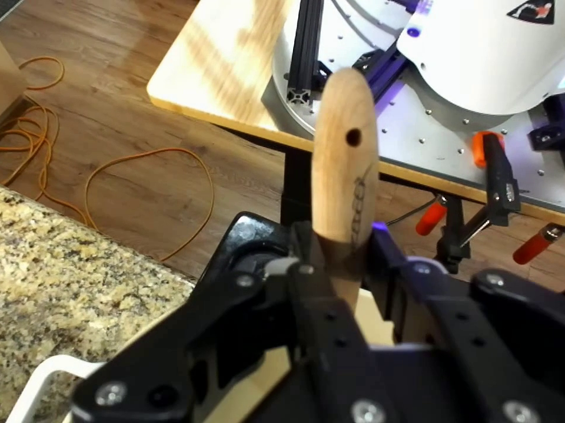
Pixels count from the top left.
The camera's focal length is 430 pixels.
Prompt: How far into the scene is the spot at pixel <116, 44>, counting from the camera, in cm?
Response: 174.1

Prompt: What's the depth of the side handle @ <44, 381> in this frame, in cm?
Response: 22.5

Prompt: Please give distance of the spot at pixel <116, 44> from the side handle @ <44, 381>. Measure in cm.
Response: 179.0

Prompt: Any idea how far the spot at pixel <483, 276> is from the spot at pixel <470, 142>, in cm?
Response: 37.3

Prompt: Distance of the spot at pixel <483, 276> from the lens, in cm?
Response: 12.5

Prompt: Depth to the spot at pixel <470, 142>, please. Measure in cm.
Response: 45.9

